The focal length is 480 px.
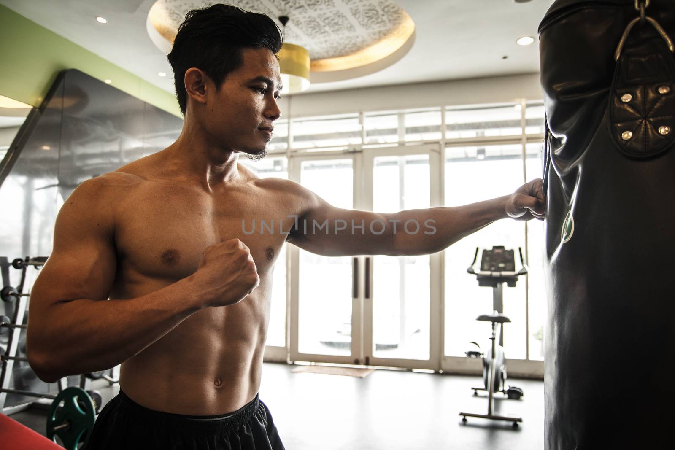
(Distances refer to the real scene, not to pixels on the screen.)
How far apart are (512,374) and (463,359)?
54cm

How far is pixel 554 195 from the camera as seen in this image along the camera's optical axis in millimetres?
807

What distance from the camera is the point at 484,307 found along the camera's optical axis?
550 centimetres

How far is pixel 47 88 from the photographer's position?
14.3 ft

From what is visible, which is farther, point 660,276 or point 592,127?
point 592,127

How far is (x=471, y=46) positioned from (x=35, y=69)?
13.3ft

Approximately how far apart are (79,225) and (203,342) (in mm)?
395

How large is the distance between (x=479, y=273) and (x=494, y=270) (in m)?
0.13

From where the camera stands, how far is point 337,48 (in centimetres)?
548

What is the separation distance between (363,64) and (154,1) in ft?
8.21

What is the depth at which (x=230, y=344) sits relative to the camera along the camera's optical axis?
4.01 ft

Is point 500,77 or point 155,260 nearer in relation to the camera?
point 155,260

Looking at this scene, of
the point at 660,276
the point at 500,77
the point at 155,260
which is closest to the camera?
the point at 660,276

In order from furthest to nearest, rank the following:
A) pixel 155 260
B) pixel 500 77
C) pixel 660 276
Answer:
pixel 500 77 > pixel 155 260 > pixel 660 276

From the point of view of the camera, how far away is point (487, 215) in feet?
4.26

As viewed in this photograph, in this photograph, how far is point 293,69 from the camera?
14.1ft

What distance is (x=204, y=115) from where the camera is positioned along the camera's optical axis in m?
1.26

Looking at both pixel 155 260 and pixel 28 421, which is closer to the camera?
pixel 155 260

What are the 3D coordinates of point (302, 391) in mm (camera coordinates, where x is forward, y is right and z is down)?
(4625, -337, 1609)

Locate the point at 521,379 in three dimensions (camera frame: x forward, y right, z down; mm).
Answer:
(5188, 2000, 1677)

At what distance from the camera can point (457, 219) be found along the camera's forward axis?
1.33 m

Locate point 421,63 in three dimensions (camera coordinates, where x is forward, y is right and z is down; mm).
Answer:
(5164, 910, -1747)

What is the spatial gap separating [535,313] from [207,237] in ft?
16.3
